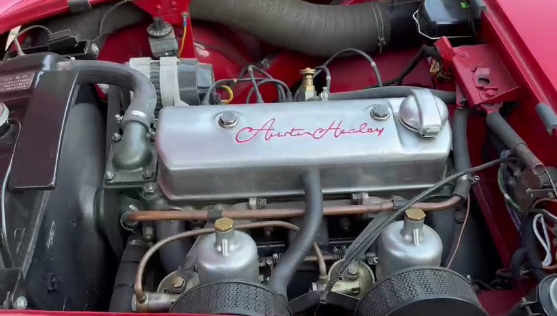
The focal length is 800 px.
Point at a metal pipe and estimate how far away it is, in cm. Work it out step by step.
Location: (282, 211)
Edge pixels: (127, 216), (460, 198)
Apparent size = √((460 − 127)² + (216 − 198)²) = 333 px
Actual size ≈ 46.1 cm
Depth = focal length × actual size / apparent size = 800 × 46.1 / 333 = 110.8 cm
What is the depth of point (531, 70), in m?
1.182
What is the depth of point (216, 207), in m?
1.136
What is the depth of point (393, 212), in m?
1.118
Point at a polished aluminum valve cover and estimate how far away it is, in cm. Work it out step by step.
Location: (295, 148)
Edge pixels: (158, 153), (450, 145)
Apparent size = √((450 − 158)² + (153 − 145)²) = 292 px
Actual size ≈ 40.9 cm
Depth = focal length × actual size / apparent size = 800 × 40.9 / 292 = 112.1 cm
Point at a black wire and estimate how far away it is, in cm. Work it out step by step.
Location: (378, 228)
Edge pixels: (321, 297), (515, 158)
Apparent size = √((515 − 321)² + (297 − 158)²) = 239 px
Actual size ≈ 31.2 cm
Depth = focal length × actual size / apparent size = 800 × 31.2 / 239 = 104.4 cm
